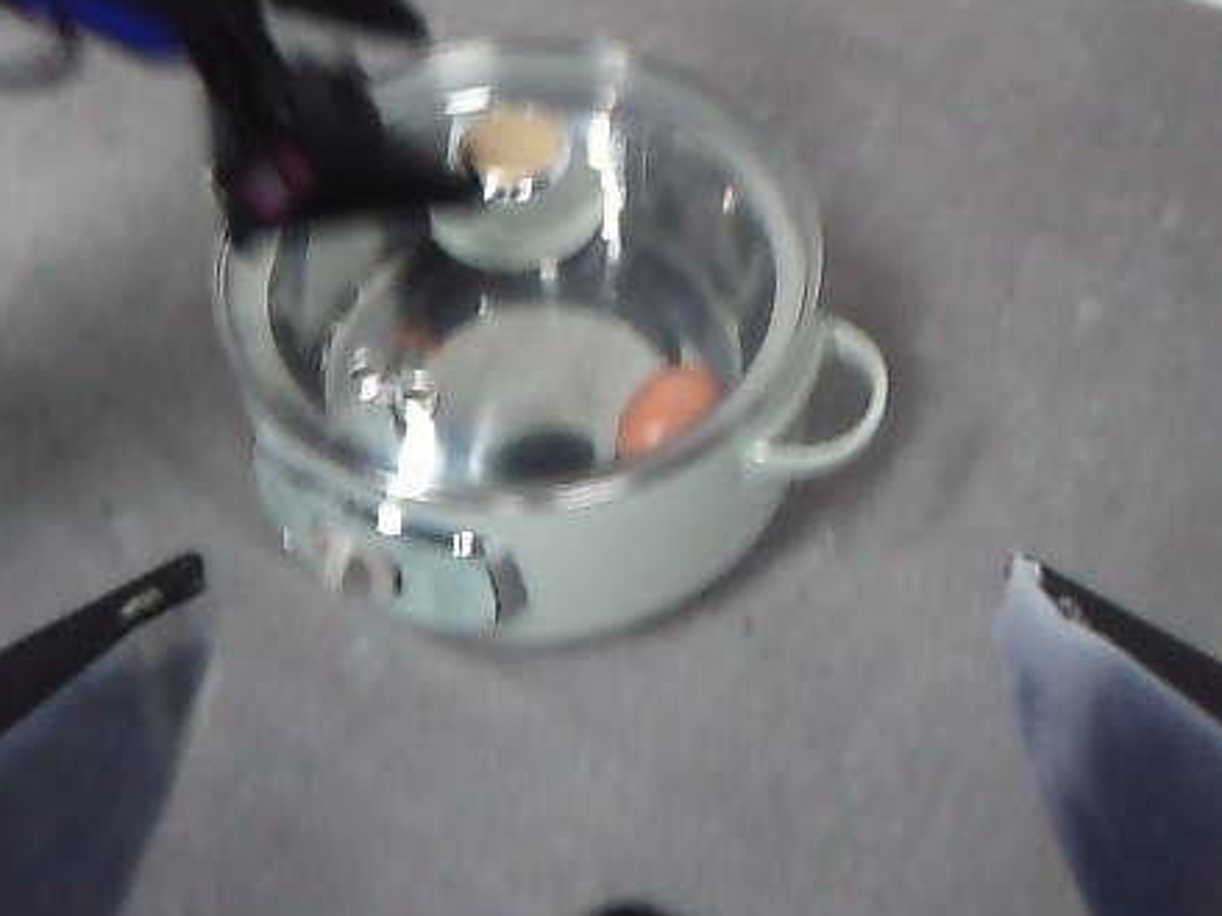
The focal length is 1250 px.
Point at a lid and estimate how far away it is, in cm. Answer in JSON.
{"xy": [574, 332], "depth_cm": 60.2}
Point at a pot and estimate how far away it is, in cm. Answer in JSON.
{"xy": [524, 402], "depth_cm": 57.9}
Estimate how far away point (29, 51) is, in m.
0.775
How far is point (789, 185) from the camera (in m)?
0.523
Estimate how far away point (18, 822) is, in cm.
9.2
